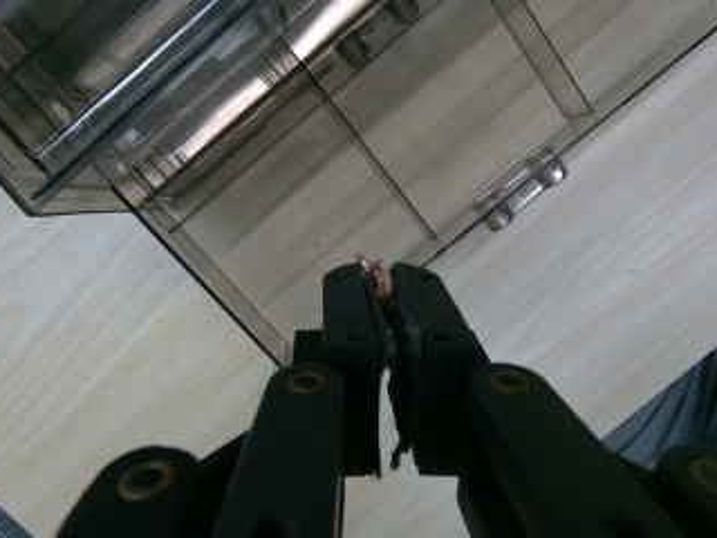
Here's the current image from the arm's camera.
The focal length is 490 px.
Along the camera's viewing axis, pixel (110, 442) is 22 centimetres out.
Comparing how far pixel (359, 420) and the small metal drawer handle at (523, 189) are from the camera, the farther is the small metal drawer handle at (523, 189).
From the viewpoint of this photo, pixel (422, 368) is 8 centimetres away.
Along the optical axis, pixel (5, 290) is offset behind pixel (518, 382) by 14 centimetres.
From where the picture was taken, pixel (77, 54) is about 20 centimetres away.
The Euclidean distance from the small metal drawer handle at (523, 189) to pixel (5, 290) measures 23 centimetres.
